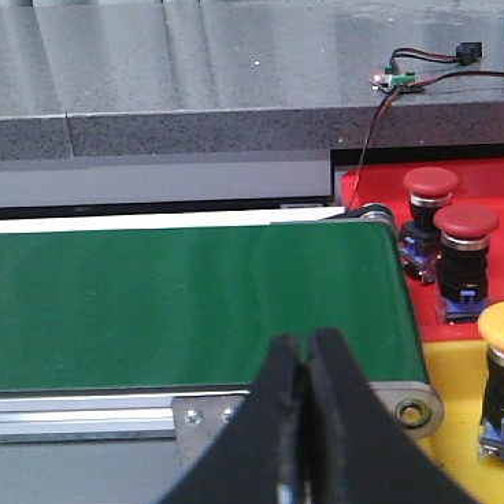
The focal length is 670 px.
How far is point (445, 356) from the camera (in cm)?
37.1
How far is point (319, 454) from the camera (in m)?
0.086
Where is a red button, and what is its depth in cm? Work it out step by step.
Pixel: (466, 222)
Opposite edges: (434, 221), (499, 221)
Span in the image = 499 − 434 = 65 px
Real span ≈ 3.7 cm
Distance from the camera = focal length × real span / span in the image = 670 × 3.7 / 65 = 38.1 cm
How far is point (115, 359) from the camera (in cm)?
31.0
